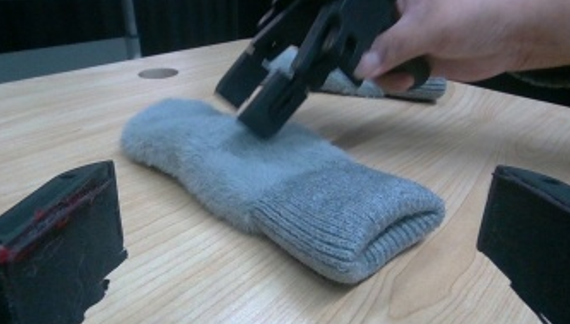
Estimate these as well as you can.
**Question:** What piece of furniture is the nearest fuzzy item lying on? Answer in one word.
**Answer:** Table

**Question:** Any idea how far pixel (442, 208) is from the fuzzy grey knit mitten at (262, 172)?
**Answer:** approx. 97 mm

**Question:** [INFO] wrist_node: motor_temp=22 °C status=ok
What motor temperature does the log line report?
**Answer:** The log reports a motor temperature of 22 °C.

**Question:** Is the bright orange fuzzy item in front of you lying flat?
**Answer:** It is lying flat, but it's grey rather than bright orange.

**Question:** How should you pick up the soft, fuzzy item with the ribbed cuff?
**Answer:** Pinch the fabric gently

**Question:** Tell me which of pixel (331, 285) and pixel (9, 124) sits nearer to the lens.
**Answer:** pixel (331, 285)

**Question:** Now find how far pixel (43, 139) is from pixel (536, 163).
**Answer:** approx. 388 mm

